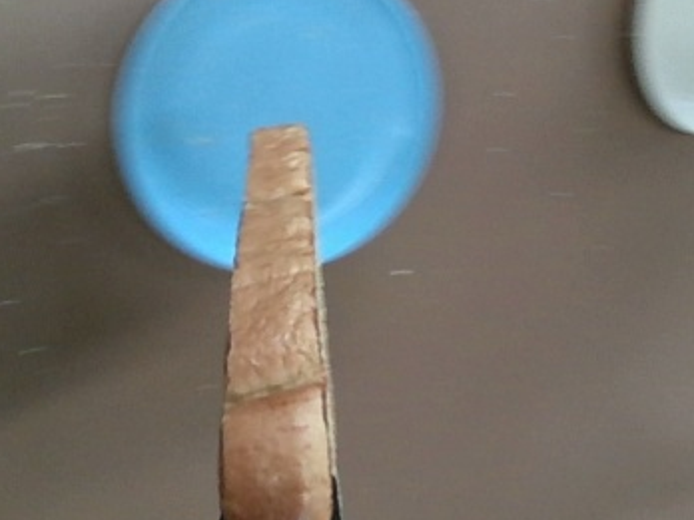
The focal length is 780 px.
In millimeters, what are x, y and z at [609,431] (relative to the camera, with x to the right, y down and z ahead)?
(250, 163, 748)

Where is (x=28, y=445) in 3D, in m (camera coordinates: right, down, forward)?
(-0.204, 0.119, 0.496)

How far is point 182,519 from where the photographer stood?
1.869 ft

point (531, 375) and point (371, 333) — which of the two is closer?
point (371, 333)

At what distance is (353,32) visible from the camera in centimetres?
47.7

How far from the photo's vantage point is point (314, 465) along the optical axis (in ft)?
0.423

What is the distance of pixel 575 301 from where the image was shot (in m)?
0.665

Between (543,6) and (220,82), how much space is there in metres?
0.244

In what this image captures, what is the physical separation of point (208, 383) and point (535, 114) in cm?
30.8

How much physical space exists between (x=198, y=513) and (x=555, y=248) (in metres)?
0.346

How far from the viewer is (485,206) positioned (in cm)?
58.6

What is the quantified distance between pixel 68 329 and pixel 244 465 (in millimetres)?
384

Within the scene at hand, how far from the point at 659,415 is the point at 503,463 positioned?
0.186 metres

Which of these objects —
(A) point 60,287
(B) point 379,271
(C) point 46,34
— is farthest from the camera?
(B) point 379,271

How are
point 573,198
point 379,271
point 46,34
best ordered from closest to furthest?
1. point 46,34
2. point 379,271
3. point 573,198

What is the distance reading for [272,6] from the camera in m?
0.451

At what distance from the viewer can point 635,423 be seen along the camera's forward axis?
2.492 ft

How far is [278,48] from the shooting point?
463 mm

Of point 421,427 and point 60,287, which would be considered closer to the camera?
point 60,287

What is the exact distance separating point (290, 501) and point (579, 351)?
23.70 inches

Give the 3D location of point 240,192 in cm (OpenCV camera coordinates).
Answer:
(-6.8, -4.3, 48.6)

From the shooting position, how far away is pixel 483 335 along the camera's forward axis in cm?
63.3

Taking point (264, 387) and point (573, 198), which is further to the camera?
point (573, 198)
